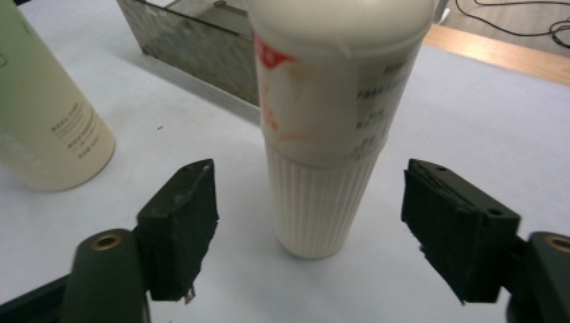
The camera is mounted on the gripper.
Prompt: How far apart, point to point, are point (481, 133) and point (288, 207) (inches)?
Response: roughly 9 in

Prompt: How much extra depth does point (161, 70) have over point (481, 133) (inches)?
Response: Estimated 3 in.

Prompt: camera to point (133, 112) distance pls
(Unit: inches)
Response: Close to 12 in.

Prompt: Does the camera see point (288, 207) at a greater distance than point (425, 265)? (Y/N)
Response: N

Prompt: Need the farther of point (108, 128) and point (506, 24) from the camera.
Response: That's point (506, 24).

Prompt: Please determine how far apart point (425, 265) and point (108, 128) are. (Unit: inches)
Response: I get 11 in.

